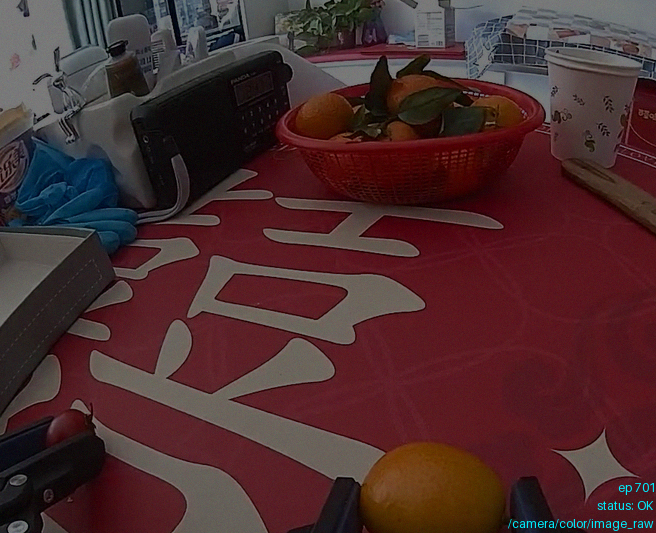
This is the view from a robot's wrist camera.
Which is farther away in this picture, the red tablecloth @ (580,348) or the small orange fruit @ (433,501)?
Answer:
The red tablecloth, by depth.
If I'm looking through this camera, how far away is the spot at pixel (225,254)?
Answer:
It's 26.4 cm away.
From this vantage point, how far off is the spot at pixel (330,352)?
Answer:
18.1 cm or so.
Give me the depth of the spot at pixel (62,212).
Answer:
Approximately 30.6 cm.
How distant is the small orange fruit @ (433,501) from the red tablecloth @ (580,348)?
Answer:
It comes to 10.1 cm.
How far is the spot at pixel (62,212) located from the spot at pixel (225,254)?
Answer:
Looks like 15.5 cm.
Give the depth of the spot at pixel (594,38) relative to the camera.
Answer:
I'd estimate 110.2 cm.
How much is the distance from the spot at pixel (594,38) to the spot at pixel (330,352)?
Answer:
Roughly 141.5 cm.
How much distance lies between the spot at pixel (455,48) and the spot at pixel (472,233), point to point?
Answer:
Best guess: 154.5 cm.
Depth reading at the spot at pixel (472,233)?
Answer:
The camera is 23.3 cm from the spot at pixel (472,233).
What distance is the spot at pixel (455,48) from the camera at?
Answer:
150.9 cm.
